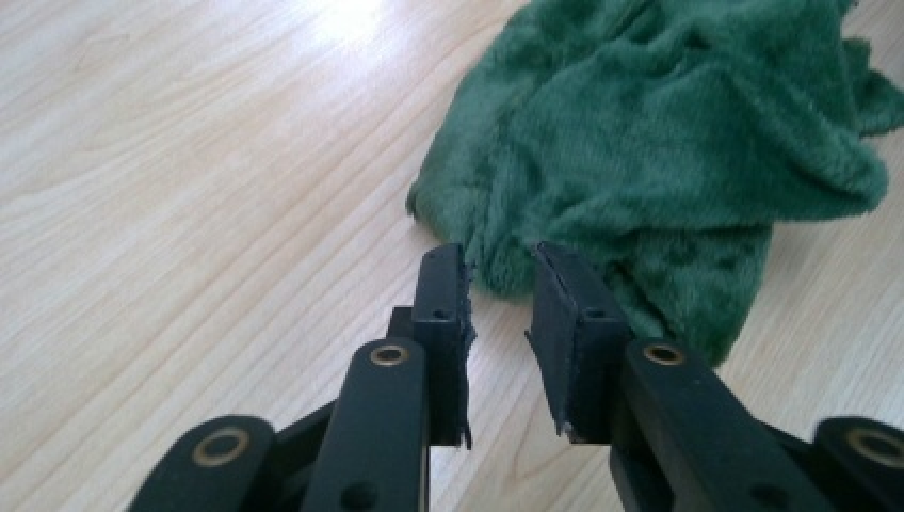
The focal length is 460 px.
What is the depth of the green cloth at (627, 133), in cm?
13.7
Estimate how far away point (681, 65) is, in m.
0.140
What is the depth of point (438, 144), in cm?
15.9
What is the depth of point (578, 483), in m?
0.142
